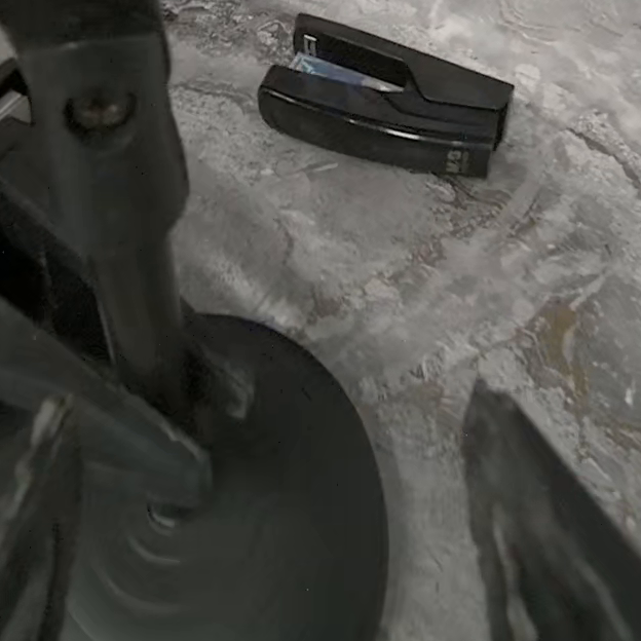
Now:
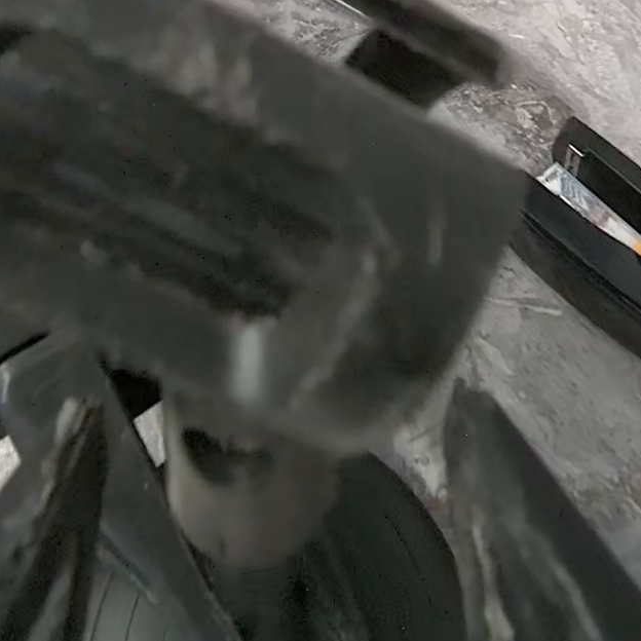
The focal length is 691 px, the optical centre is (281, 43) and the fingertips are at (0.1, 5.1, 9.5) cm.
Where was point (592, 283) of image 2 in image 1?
[350, 124]
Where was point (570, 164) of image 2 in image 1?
[309, 50]
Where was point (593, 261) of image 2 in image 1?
[345, 105]
